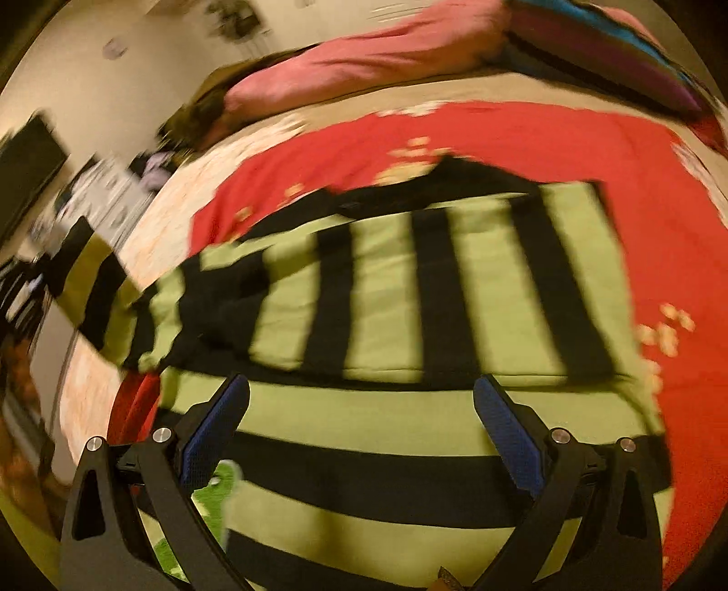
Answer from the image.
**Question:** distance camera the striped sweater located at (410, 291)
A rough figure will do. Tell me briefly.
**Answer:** Roughly 0.20 meters from the viewpoint.

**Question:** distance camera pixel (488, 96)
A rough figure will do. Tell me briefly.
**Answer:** Roughly 0.38 meters from the viewpoint.

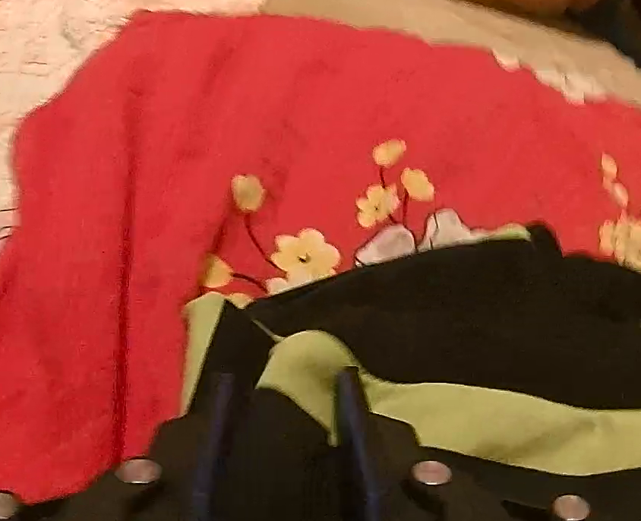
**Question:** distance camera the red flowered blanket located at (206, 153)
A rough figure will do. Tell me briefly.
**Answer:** Roughly 0.20 meters from the viewpoint.

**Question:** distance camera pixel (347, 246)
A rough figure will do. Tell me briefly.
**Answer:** Roughly 0.20 meters from the viewpoint.

